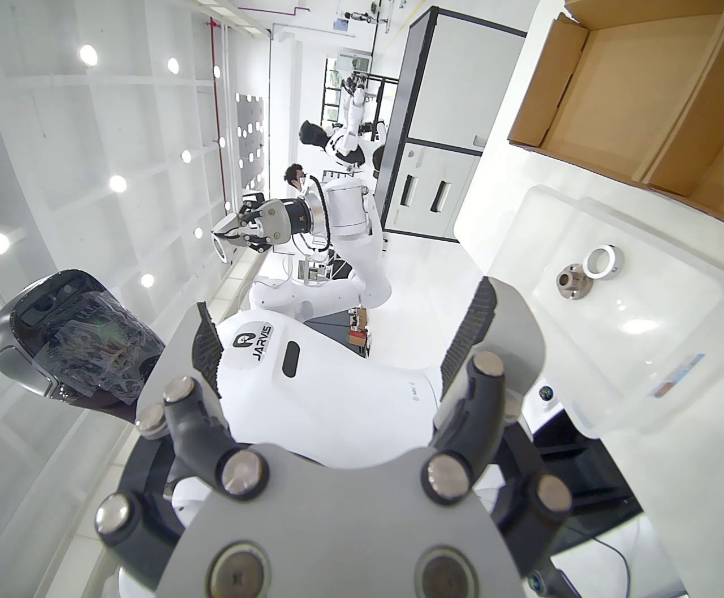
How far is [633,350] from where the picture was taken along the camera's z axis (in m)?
0.31

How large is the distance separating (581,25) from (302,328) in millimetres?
721

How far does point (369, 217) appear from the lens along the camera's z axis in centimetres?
53.2

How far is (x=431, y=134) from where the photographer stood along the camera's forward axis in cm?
92.2

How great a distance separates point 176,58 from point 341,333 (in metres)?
5.15

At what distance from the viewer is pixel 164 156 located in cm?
425.9

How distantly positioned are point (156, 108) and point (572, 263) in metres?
5.48

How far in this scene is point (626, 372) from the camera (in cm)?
31.4

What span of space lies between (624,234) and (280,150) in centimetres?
675.9

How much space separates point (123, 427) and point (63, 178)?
349.9 cm

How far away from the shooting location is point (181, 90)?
4.34m

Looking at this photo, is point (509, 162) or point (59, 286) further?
point (509, 162)

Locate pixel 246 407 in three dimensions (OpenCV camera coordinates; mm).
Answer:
(-130, 152, 356)

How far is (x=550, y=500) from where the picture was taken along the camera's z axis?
6.0cm

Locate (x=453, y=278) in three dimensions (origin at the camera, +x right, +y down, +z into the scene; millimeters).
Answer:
(1029, -112, 2603)

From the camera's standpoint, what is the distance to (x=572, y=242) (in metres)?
0.42

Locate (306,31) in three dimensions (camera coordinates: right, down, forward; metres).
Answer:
(-0.733, -4.897, 4.898)

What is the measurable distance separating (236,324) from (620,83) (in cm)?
70.5

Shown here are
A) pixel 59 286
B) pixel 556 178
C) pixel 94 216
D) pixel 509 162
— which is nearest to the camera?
pixel 59 286

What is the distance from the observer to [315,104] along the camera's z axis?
5.56 meters

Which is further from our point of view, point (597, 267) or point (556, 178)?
point (556, 178)

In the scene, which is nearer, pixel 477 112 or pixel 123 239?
pixel 477 112

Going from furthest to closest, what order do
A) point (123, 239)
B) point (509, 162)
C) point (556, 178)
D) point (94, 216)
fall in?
1. point (123, 239)
2. point (94, 216)
3. point (509, 162)
4. point (556, 178)
